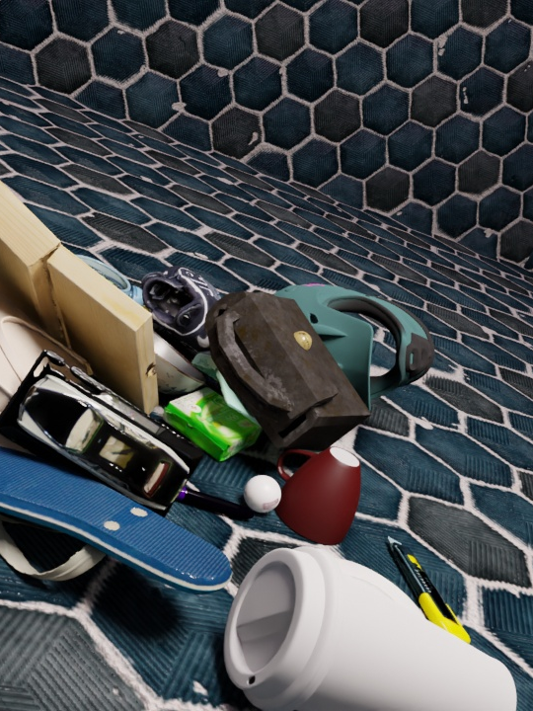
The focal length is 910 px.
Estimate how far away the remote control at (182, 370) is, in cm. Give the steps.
Edges: (153, 340), (216, 386)
Actual span parallel to the image plane ≈ 10.9 cm
Apparent span = √((216 - 153)² + (386 - 340)²) = 78 px
Distance = focal length × actual span / apparent span = 910 × 10.9 / 78 = 127.2 cm
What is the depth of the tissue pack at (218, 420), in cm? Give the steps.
Edges: (178, 397), (245, 448)
Actual span parallel to the image plane ≈ 10.3 cm
Apparent span = √((245 - 178)² + (448 - 397)²) = 84 px
Distance = focal length × actual span / apparent span = 910 × 10.3 / 84 = 111.6 cm
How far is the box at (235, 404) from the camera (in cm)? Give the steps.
Edges: (197, 353), (269, 454)
Actual span parallel to the image plane ≈ 15.6 cm
Apparent span = √((269 - 197)² + (454 - 353)²) = 124 px
Distance = focal length × actual span / apparent span = 910 × 15.6 / 124 = 114.5 cm
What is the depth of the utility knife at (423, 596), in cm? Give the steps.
Edges: (389, 537), (462, 640)
Actual span parallel to the image plane ≈ 13.4 cm
Apparent span = √((462 - 389)² + (640 - 537)²) = 126 px
Distance = focal length × actual span / apparent span = 910 × 13.4 / 126 = 96.8 cm
